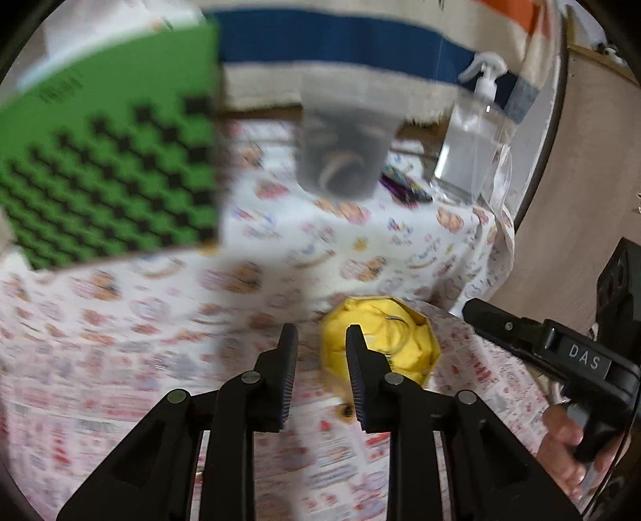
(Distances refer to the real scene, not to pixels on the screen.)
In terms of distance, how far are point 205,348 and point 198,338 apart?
15 millimetres

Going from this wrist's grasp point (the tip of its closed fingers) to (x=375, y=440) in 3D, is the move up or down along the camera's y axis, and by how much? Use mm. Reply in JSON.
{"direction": "down", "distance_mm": 126}

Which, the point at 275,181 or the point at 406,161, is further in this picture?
the point at 406,161

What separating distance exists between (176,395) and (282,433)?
0.16 m

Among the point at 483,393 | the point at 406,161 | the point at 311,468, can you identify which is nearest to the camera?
the point at 311,468

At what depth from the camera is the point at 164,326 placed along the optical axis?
0.21 m

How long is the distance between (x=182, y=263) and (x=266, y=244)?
2.73 inches

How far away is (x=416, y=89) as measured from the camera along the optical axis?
19.5 centimetres

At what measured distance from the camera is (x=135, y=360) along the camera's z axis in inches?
7.76

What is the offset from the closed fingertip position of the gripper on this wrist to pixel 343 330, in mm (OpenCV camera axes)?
(25, 28, 109)

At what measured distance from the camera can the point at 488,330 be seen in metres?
0.13

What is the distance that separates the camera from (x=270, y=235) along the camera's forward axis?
184 millimetres

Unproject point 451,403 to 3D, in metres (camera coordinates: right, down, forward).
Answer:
(0.045, 0.047, 0.066)

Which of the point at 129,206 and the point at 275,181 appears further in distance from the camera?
the point at 275,181

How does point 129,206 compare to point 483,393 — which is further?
point 483,393

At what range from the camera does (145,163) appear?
0.10 meters

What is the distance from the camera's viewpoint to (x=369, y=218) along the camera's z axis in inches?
8.07

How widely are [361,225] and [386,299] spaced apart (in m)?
0.10

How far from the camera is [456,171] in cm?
26.9

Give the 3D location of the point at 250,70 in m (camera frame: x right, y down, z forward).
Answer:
(-0.063, -0.183, 0.168)

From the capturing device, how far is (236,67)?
0.532 feet

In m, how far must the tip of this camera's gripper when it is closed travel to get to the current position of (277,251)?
0.09

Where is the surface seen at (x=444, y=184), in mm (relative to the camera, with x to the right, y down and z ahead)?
(169, -112, 286)

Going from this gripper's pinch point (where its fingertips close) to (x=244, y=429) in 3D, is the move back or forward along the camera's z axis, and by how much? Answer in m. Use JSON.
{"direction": "back", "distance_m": 0.076}

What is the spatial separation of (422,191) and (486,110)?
0.467ft

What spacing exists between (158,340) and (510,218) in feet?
1.67

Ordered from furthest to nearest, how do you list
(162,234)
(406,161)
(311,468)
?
1. (406,161)
2. (311,468)
3. (162,234)
